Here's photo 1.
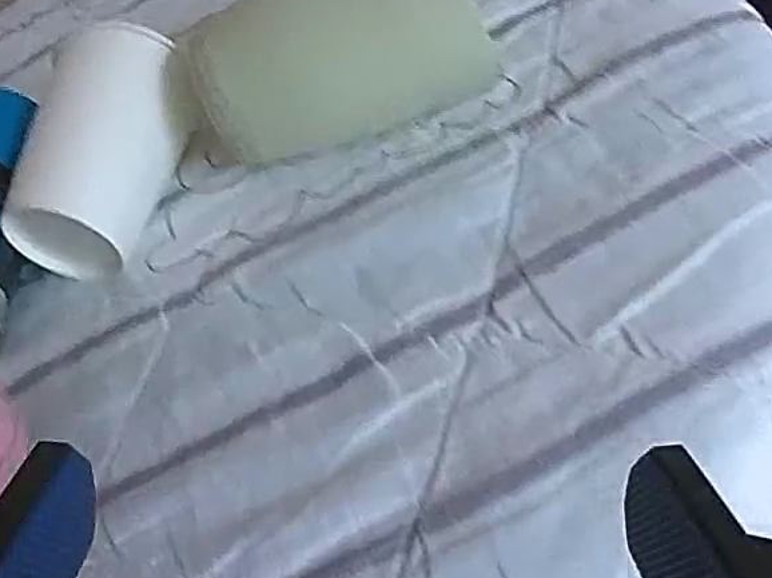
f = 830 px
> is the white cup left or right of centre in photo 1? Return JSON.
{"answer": "left"}
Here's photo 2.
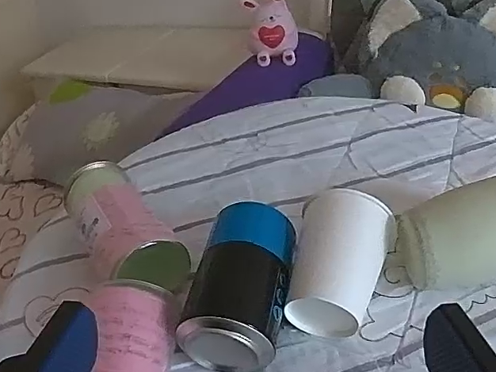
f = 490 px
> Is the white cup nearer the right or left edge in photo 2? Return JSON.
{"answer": "right"}
